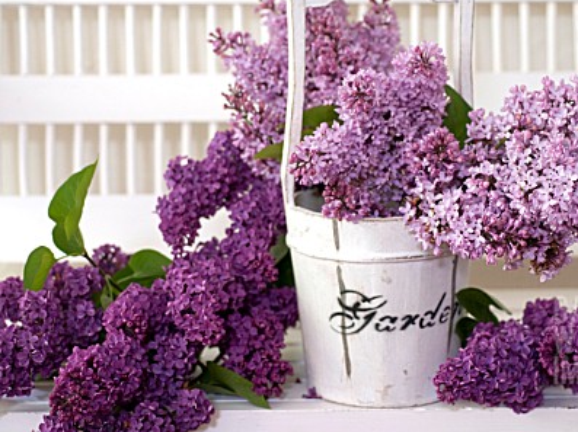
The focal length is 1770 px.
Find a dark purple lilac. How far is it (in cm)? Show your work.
Position in the image: (494, 368)
Opposite edges: (433, 380), (536, 361)
Apparent span = √((536 − 433)² + (380 − 361)²) = 105 px
Actual span ≈ 8.2 cm
Depth = focal length × actual span ÷ apparent span = 1770 × 8.2 ÷ 105 = 138.2 cm
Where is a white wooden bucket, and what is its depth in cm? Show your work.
Position in the image: (371, 309)
Opposite edges: (321, 214), (412, 405)
Apparent span = √((412 − 321)² + (405 − 214)²) = 212 px
Actual span ≈ 16.9 cm
Depth = focal length × actual span ÷ apparent span = 1770 × 16.9 ÷ 212 = 141.1 cm
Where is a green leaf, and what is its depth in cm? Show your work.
Position in the image: (70, 211)
Opposite edges: (64, 252), (83, 168)
Apparent span = √((83 − 64)² + (252 − 168)²) = 86 px
Actual span ≈ 7.2 cm
Depth = focal length × actual span ÷ apparent span = 1770 × 7.2 ÷ 86 = 148.2 cm
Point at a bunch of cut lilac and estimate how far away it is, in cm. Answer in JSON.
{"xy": [542, 179], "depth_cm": 130.9}
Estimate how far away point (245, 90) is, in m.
1.513
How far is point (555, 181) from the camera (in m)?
1.305
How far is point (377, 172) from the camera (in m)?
1.376
